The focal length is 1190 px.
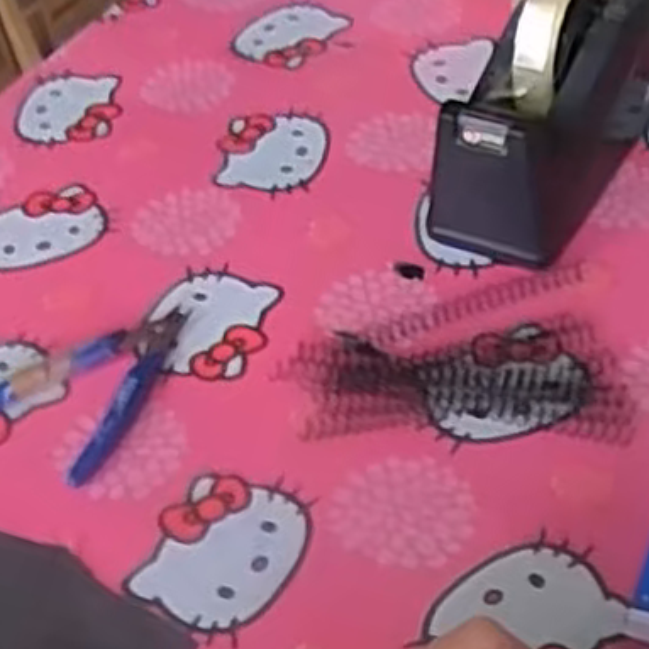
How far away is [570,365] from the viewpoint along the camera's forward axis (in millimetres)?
602

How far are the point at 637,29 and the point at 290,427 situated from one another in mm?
313

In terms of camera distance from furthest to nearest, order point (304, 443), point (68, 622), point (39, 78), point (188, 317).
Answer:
point (39, 78) → point (188, 317) → point (304, 443) → point (68, 622)

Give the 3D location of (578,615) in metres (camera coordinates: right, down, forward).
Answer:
(0.109, 0.125, 0.500)

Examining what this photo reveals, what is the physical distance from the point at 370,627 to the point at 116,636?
0.112 m

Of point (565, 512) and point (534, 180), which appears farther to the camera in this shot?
point (534, 180)

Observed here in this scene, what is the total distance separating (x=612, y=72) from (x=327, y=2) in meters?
0.332

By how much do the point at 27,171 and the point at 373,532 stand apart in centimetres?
39.4

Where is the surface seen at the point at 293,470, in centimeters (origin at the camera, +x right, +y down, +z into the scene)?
(-1.5, 7.1, 58.4)

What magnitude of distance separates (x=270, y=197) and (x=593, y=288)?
0.723 ft

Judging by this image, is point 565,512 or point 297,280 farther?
point 297,280

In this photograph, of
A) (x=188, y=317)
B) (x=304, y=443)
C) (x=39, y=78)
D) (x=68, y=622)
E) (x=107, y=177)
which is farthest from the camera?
(x=39, y=78)

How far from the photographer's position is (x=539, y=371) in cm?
60.3

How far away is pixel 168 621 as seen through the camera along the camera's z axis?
53.0cm

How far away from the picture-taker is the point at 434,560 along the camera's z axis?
53.5 centimetres

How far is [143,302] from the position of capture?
692 mm

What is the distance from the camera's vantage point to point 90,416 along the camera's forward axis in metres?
0.634

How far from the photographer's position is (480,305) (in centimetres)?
64.6

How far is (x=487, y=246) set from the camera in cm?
66.2

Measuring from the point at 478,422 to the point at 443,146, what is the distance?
0.508 ft

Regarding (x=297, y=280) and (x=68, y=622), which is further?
(x=297, y=280)

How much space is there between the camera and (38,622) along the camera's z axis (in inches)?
21.17

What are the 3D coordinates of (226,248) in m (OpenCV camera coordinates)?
(-0.058, -0.046, 0.721)
